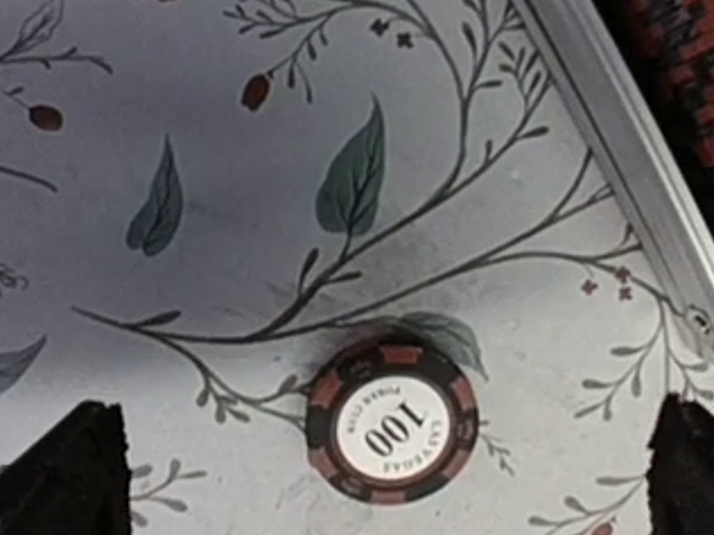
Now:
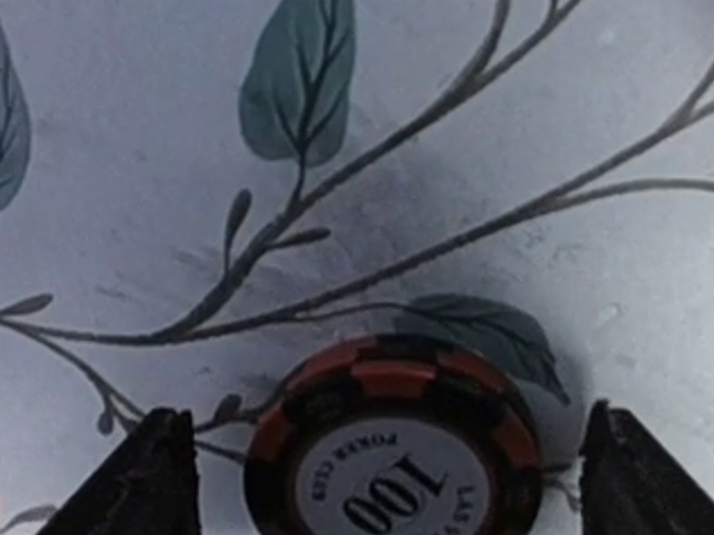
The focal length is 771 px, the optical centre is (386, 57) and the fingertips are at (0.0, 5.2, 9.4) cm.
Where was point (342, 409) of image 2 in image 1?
[371, 371]
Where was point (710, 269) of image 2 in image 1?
[567, 303]
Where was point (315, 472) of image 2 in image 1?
[350, 413]
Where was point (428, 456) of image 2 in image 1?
[416, 401]
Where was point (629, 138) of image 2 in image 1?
[524, 228]
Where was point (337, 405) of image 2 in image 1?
[369, 368]
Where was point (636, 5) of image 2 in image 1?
[530, 158]
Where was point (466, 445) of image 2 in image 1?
[438, 394]
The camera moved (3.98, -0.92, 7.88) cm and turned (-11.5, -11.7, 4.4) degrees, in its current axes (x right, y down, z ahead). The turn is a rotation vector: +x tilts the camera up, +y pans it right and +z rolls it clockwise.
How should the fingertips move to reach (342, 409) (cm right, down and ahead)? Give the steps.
Same point in image 1: (371, 371)
Lens distortion: large, but it has little effect on this depth
Corrected for the turn = (371, 371) rotated by (11.5, 11.7, -4.4) degrees = (544, 200)
Parallax in y = 200 - 409 = -209 px
Pixels from centre = 200 - 57 = 143 px
Depth = (focal length · move down - pixels from centre · move ahead) / parallax = (771 · (-0.92) - 143 · 7.88) / (-209) = (-709.32 - 1126.84) / (-209) = -1836.16 / (-209) = 8.8 cm
Right of the camera ≈ -0.5 cm
Down from the camera ≈ 4.3 cm
From the fingertips = (right, down, depth) - fingertips = (-0.5, 4.3, 8.8) - (0.0, 5.2, 9.4) = (-0.5, -0.9, -0.6) cm
Is that point where the fingertips would close? maybe
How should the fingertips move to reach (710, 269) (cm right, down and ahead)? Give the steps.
Same point in image 1: (567, 303)
Lens distortion: large, but it has little effect on this depth
Corrected for the turn = (567, 303) rotated by (11.5, 11.7, -4.4) degrees = (746, 131)
Parallax in y = 131 - 269 = -138 px
Pixels from centre = 131 - 57 = 74 px
Depth = (focal length · move down - pixels from centre · move ahead) / parallax = (771 · (-0.92) - 74 · 7.88) / (-138) = (-709.32 - 583.12) / (-138) = -1292.44 / (-138) = 9.4 cm
Right of the camera ≈ 4.3 cm
Down from the camera ≈ 2.8 cm
From the fingertips = (right, down, depth) - fingertips = (4.3, 2.8, 9.4) - (0.0, 5.2, 9.4) = (4.3, -2.4, 0.0) cm
Is that point where the fingertips would close? no
